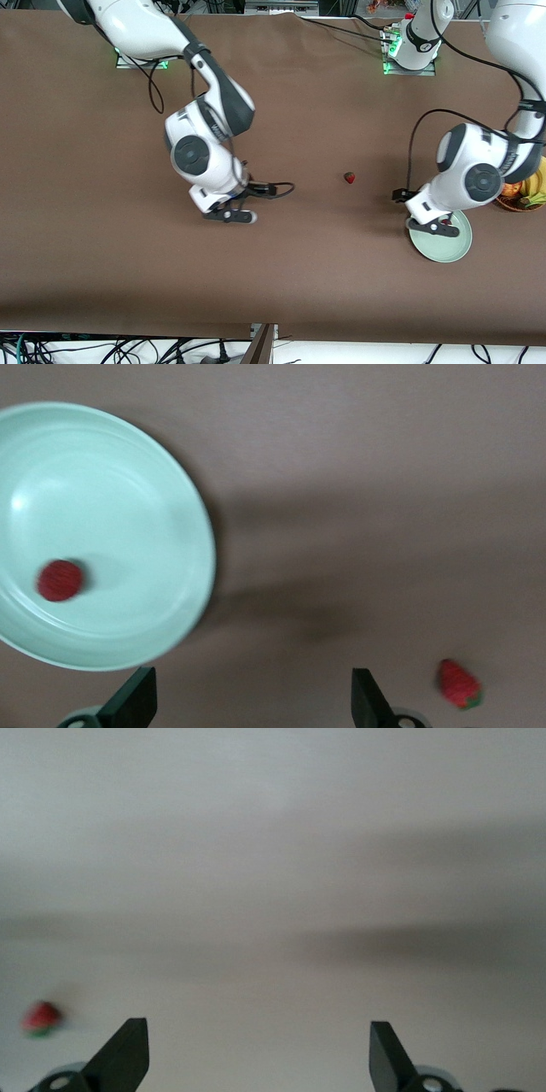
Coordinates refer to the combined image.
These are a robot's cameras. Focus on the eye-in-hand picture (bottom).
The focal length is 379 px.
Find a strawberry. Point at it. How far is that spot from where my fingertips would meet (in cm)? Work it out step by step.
Where the fingertips would meet: pixel (262, 1028), depth ≈ 16.4 cm
Strawberry: pixel (41, 1018), depth ≈ 40.7 cm
Ahead = object depth − fingertip depth = 40.7 − 16.4 = 24.3 cm
Right of the fingertips ≈ -25.7 cm
Down from the fingertips ≈ 7.9 cm
Straight-line distance = √(ahead² + right² + down²) = √(24.3² + (-25.7)² + 7.9²) = 36.2 cm
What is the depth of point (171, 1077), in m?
0.41
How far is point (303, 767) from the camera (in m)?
0.30
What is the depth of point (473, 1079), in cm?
33.0
